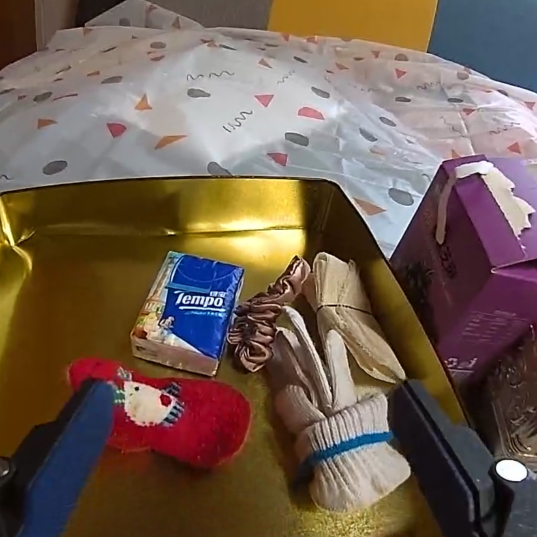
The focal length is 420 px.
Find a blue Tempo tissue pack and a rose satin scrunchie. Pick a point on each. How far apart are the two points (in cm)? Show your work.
Blue Tempo tissue pack: at (193, 313), depth ~ 24.5 cm
Rose satin scrunchie: at (262, 323), depth ~ 24.3 cm
Offset across the image ~ 4.0 cm
Depth offset = 24.5 - 24.3 = 0.2 cm
Straight-line distance = sqrt(offset across the image**2 + depth offset**2) = sqrt(4.0**2 + 0.2**2) = 4.0 cm
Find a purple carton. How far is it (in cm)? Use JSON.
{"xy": [480, 262], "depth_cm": 19.4}
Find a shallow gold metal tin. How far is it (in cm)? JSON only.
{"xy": [9, 282], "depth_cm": 28.4}
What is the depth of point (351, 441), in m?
0.183
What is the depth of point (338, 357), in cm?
22.2
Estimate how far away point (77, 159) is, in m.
0.408
